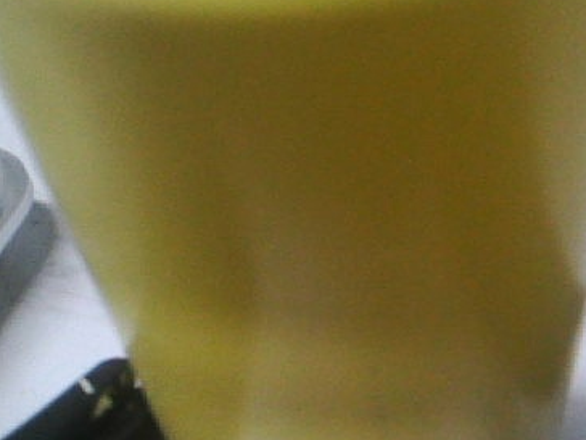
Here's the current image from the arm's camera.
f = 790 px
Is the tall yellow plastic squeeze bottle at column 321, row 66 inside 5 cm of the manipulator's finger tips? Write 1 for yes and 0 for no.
0
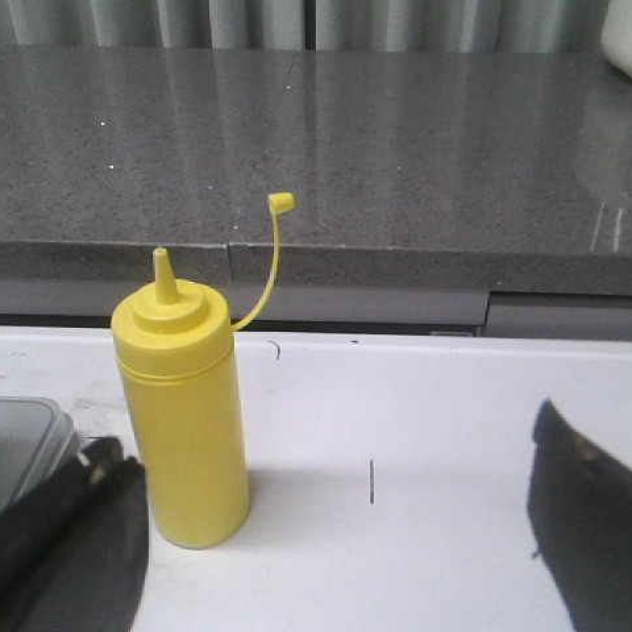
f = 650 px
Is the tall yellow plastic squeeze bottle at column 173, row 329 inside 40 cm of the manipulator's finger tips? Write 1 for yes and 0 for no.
1
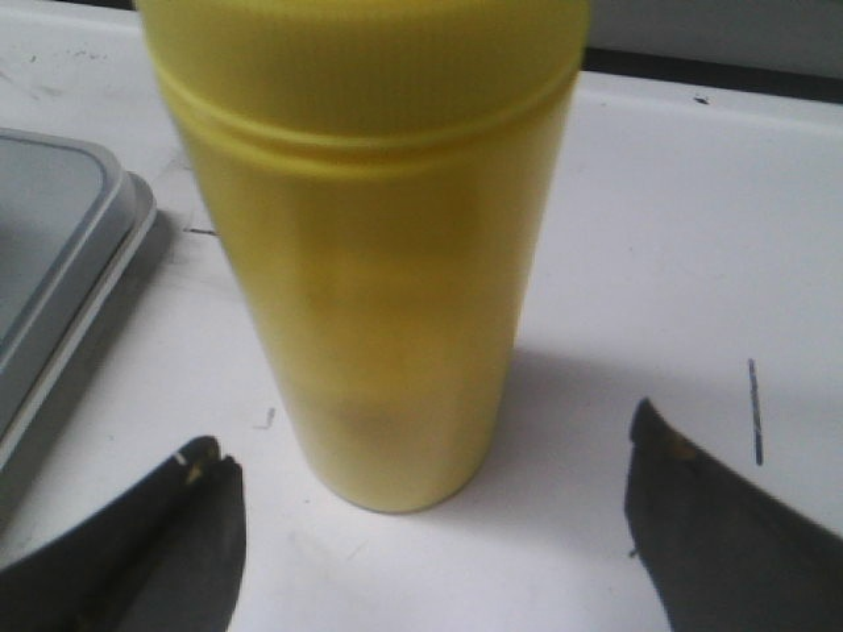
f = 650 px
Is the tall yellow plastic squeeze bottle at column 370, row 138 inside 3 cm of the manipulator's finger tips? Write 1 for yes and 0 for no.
0
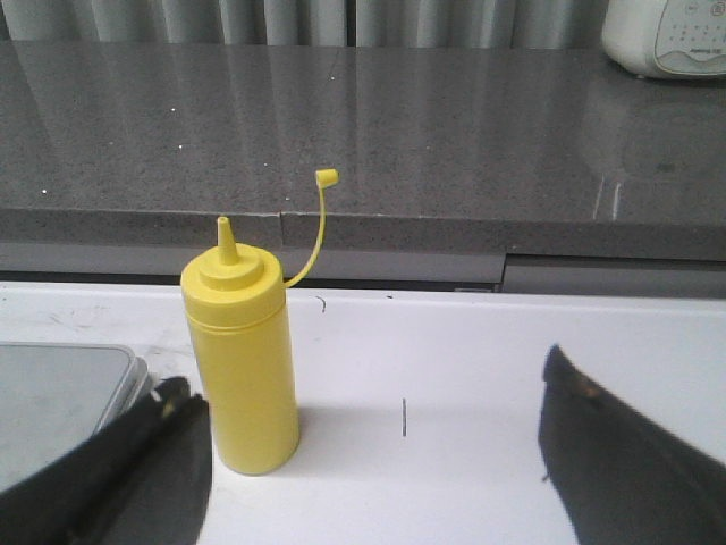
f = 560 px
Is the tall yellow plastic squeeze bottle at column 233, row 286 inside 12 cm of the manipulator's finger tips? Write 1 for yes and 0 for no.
0
